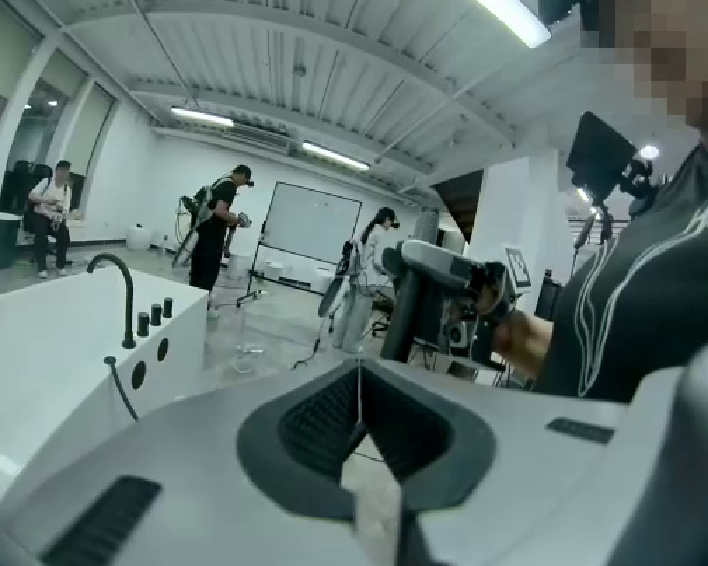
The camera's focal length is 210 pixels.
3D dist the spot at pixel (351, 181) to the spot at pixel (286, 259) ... 2.05 m
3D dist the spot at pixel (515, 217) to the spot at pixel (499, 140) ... 0.88 m
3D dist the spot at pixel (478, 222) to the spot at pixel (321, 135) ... 2.49 m
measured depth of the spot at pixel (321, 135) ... 2.58 m
